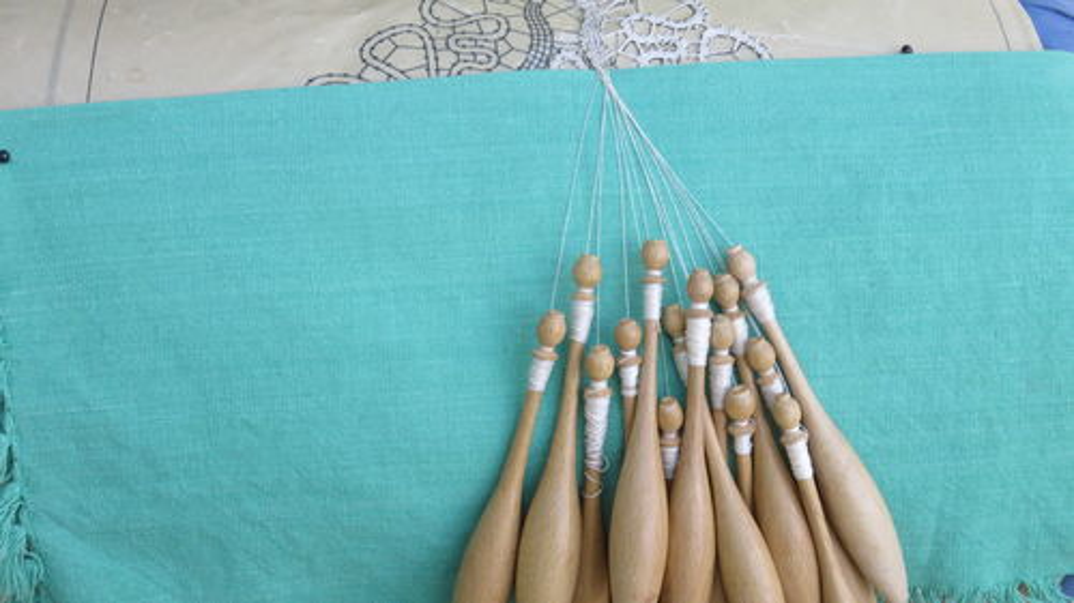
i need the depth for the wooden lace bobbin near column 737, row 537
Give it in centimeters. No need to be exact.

44 cm

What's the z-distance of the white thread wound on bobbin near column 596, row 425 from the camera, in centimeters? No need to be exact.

45 cm

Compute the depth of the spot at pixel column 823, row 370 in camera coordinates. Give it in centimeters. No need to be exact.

47 cm

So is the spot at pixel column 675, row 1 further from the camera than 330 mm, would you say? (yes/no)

yes

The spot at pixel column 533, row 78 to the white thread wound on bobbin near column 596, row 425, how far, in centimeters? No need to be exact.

12 cm

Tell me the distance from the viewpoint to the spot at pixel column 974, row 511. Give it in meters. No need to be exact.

0.47 m

